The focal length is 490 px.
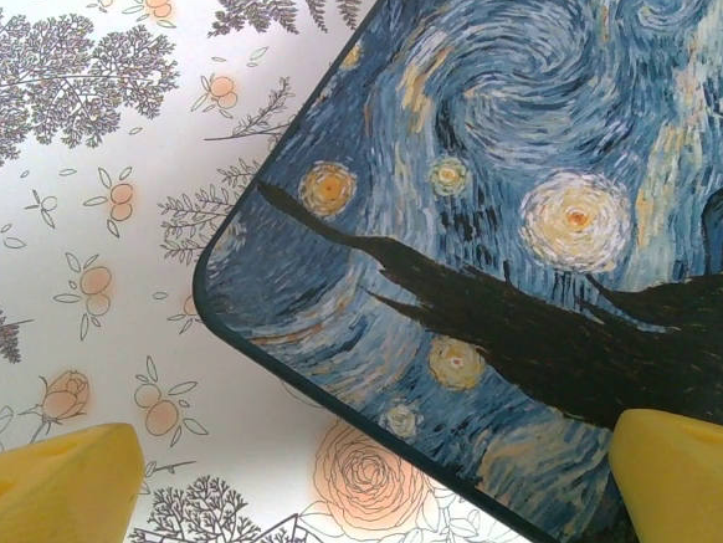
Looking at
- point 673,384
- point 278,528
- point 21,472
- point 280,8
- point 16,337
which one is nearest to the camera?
point 21,472

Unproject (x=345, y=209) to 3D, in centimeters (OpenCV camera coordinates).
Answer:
(-0.4, -1.4, 11.1)

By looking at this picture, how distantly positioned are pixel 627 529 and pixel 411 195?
80mm

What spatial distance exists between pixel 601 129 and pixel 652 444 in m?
0.067

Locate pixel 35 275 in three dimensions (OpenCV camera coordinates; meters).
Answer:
(-0.131, 0.001, 0.195)

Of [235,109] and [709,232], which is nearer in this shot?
[709,232]

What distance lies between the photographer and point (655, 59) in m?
0.107

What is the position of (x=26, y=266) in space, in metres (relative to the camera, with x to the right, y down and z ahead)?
(-0.136, -0.002, 0.196)

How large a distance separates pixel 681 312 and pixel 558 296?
2.5 cm

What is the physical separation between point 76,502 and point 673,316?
4.51 inches

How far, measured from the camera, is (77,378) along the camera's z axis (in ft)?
0.601

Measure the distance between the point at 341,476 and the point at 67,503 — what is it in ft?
0.345

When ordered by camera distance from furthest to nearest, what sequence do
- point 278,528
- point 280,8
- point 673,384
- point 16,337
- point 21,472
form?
point 280,8 → point 16,337 → point 278,528 → point 673,384 → point 21,472

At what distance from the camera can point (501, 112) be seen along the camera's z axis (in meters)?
0.112

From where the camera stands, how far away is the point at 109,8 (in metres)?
0.224

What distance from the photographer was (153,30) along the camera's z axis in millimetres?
218

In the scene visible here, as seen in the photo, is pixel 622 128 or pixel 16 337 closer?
pixel 622 128

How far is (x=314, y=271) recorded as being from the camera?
10.9 cm

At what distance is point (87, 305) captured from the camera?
0.623 feet

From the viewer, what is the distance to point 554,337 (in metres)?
0.101

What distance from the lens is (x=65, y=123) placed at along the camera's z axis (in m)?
0.211

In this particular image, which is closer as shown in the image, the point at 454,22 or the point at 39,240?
the point at 454,22

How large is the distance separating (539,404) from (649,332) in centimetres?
2.7
